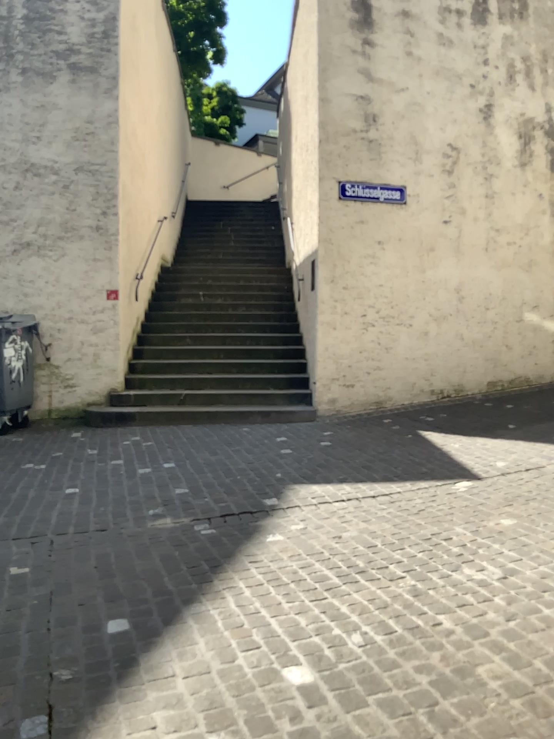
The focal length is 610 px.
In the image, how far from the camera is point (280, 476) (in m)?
4.97

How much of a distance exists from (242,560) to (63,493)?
2.00 metres

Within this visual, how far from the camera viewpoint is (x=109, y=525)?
381cm

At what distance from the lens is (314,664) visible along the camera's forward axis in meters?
2.16

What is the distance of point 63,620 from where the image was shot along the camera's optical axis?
99.6 inches

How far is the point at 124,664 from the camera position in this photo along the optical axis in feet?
7.10

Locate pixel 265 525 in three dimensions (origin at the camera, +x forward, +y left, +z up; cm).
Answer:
(376, 8, -97)

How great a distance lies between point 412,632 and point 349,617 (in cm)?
27

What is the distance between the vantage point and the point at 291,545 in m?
3.38

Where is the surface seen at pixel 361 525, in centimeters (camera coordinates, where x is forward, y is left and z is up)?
(366, -49, -95)

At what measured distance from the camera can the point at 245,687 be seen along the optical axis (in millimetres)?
2020

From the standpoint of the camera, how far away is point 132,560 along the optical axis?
10.5 ft

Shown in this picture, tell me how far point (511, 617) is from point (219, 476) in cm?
292

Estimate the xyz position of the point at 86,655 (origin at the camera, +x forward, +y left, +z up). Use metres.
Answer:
(2.24, 0.70, -1.05)

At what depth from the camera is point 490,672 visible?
2.09 metres
